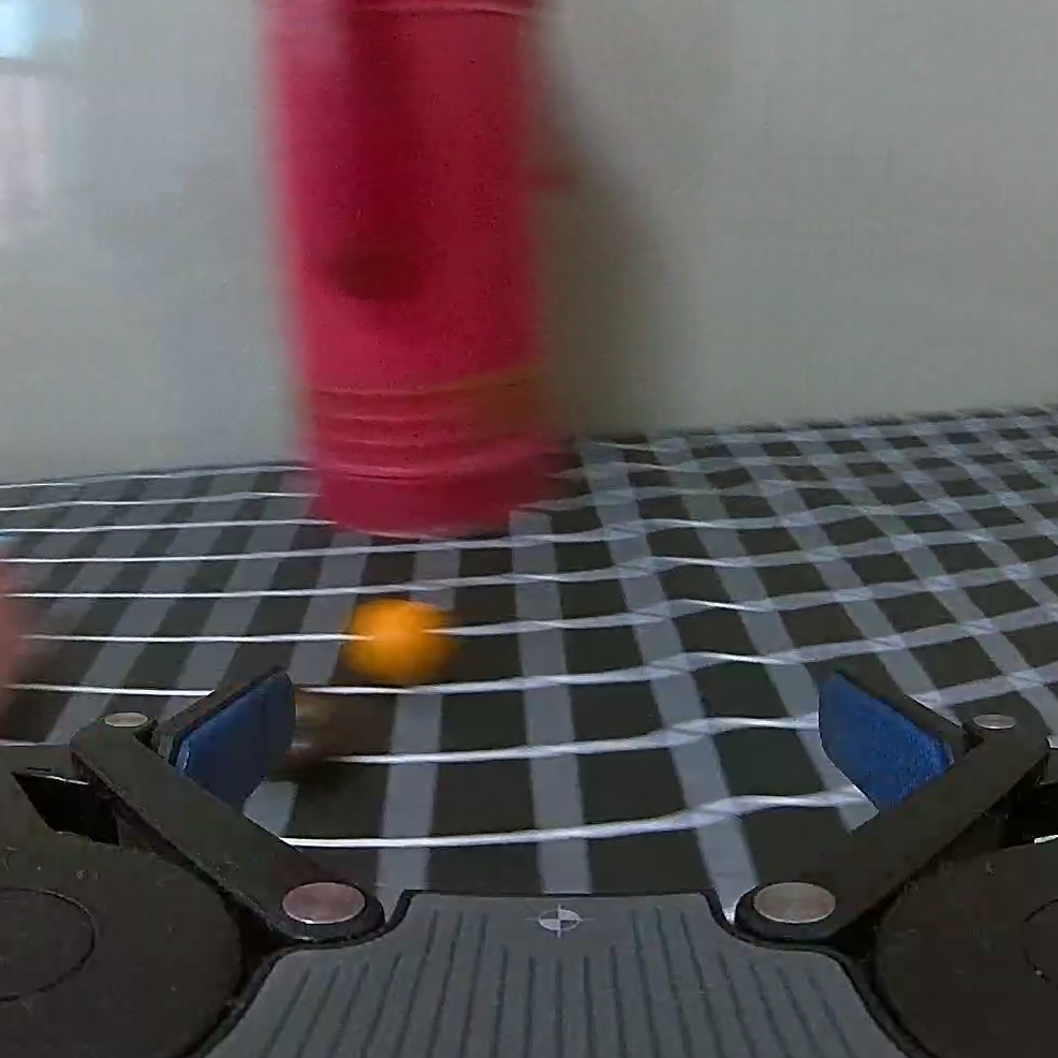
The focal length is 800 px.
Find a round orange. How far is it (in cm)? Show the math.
Pixel: (401, 645)
Edges: (349, 630), (450, 655)
Span in pixels = sqrt((450 - 349)^2 + (655 - 630)^2) = 104 px
Actual span: about 3.9 cm
Depth = focal length * actual span / span in pixels = 800 * 3.9 / 104 = 30.0 cm
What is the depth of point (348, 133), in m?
0.310
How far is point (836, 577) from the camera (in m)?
0.357
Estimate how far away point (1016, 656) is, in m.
0.285
